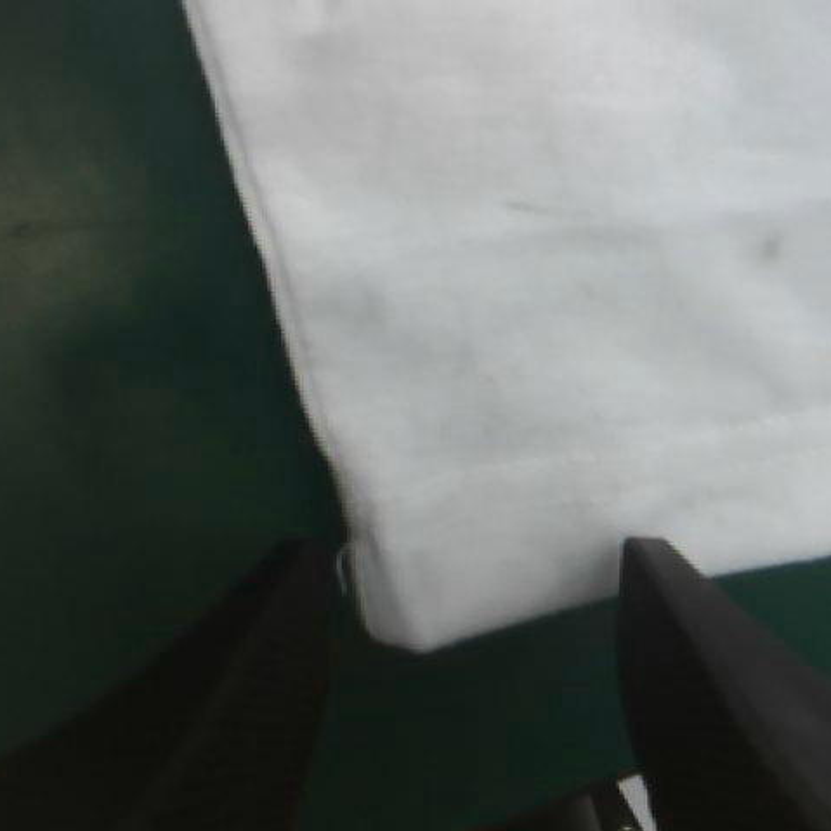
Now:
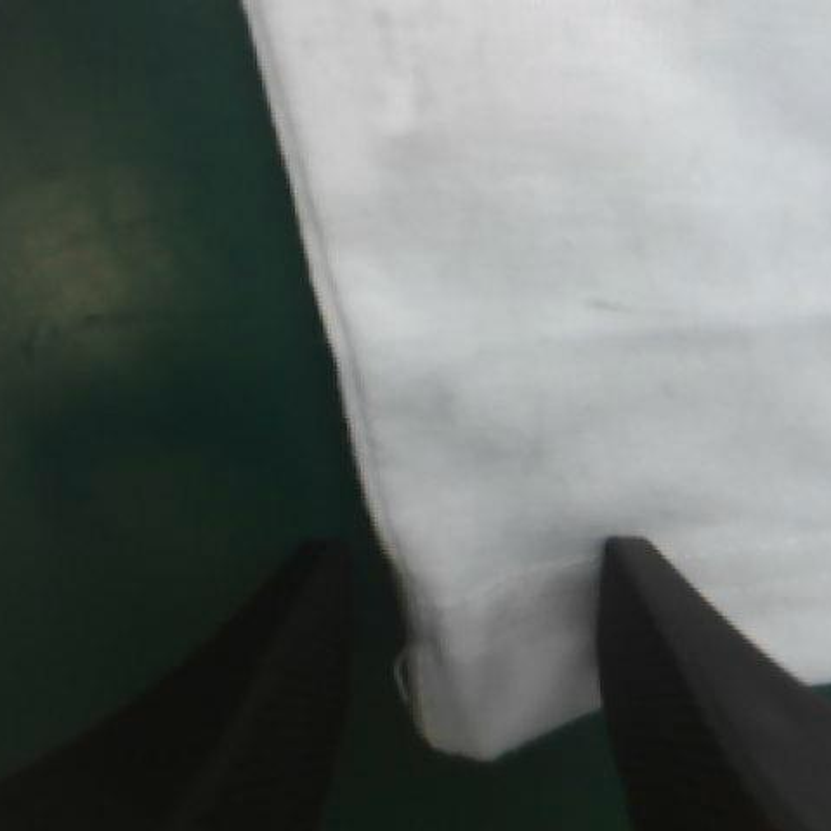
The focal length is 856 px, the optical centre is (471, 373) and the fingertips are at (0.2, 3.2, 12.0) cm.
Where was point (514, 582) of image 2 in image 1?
[450, 482]
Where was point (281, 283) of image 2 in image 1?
[208, 187]
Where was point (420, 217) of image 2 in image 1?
[338, 122]
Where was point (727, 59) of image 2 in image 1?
out of view
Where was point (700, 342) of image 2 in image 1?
[614, 242]
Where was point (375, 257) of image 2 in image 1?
[295, 159]
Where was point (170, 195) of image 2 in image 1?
[94, 101]
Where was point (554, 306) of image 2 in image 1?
[473, 207]
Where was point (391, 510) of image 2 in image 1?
[325, 409]
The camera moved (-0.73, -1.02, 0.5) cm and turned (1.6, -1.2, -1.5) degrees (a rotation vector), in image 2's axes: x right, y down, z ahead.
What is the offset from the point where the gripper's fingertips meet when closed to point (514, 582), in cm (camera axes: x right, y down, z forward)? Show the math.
Match in image 1: (450, 482)
Lens distortion: small
With the camera's turn undone = (450, 482) rotated by (-1.6, 1.2, 1.5) degrees = (465, 506)
Disparity in y = 506 - 582 = -76 px
Pixels from centre = 506 - 373 = 133 px
Depth = (focal length * move down - pixels from centre * move ahead) / disparity = (856 * (-1.02) - 133 * 0.5) / (-76) = (-873.12 - 66.5) / (-76) = -939.62 / (-76) = 12.4 cm
Right of the camera = (x - centre x) * depth / focal length = (514 - 471) * 12.4 / 856 = 0.6 cm
Down from the camera = (y - centre y) * depth / focal length = (582 - 373) * 12.4 / 856 = 3.0 cm
From the fingertips = (right, down, depth) - fingertips = (0.6, 3.0, 12.4) - (0.2, 3.2, 12.0) = (0.4, -0.2, 0.4) cm
Between the fingers? yes
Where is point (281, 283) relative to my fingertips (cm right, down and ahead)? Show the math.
Match in image 1: (208, 187)
Lens distortion: small
With the camera's turn undone = (208, 187) rotated by (-1.6, 1.2, 1.5) degrees = (234, 206)
Disparity in y = 206 - 283 = -77 px
Pixels from centre = 206 - 373 = -167 px
Depth = (focal length * move down - pixels from centre * move ahead) / disparity = (856 * (-1.02) - (-167) * 0.5) / (-77) = (-873.12 - (-83.5)) / (-77) = -789.62 / (-77) = 10.3 cm
Right of the camera = (x - centre x) * depth / focal length = (281 - 471) * 10.3 / 856 = -2.3 cm
Down from the camera = (y - centre y) * depth / focal length = (283 - 373) * 10.3 / 856 = -1.1 cm
From the fingertips = (right, down, depth) - fingertips = (-2.3, -1.1, 10.3) - (0.2, 3.2, 12.0) = (-2.5, -4.3, -1.7) cm
Between the fingers? no
